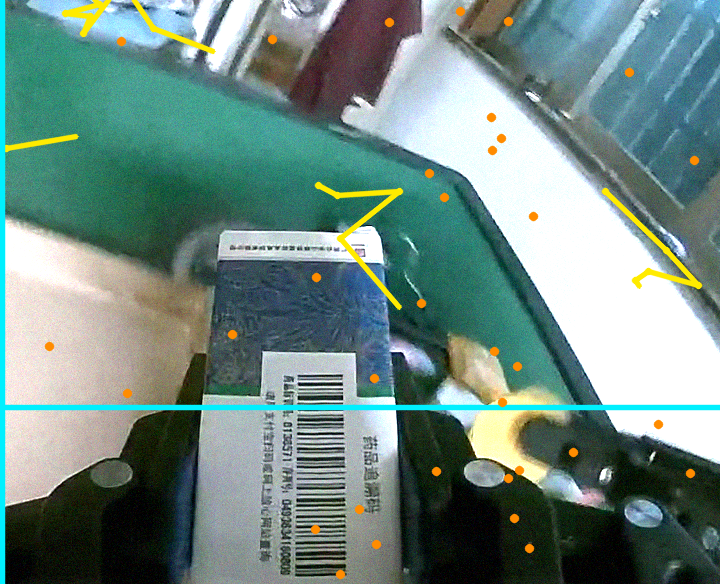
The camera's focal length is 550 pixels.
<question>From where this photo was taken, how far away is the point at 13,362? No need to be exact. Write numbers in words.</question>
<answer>Two hundred seventy-five millimetres</answer>
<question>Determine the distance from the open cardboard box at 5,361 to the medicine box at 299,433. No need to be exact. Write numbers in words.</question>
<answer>Two hundred sixty-three millimetres</answer>
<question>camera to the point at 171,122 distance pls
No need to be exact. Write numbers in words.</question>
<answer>Five hundred sixty-nine millimetres</answer>
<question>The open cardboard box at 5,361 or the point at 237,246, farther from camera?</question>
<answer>The open cardboard box at 5,361</answer>
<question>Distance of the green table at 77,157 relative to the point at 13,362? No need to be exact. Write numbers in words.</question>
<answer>Two hundred thirty-nine millimetres</answer>
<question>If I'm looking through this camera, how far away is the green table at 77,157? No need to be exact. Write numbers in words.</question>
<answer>Four hundred thirty-eight millimetres</answer>
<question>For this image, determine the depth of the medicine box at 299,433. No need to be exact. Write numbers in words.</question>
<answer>Ninety-seven millimetres</answer>
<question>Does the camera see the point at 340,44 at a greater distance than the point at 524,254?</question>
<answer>No</answer>
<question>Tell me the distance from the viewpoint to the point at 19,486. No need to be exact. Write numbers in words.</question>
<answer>Two hundred thirty-one millimetres</answer>
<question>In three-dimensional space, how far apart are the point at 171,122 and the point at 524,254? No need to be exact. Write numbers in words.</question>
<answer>One thousand two hundred fifty-six millimetres</answer>
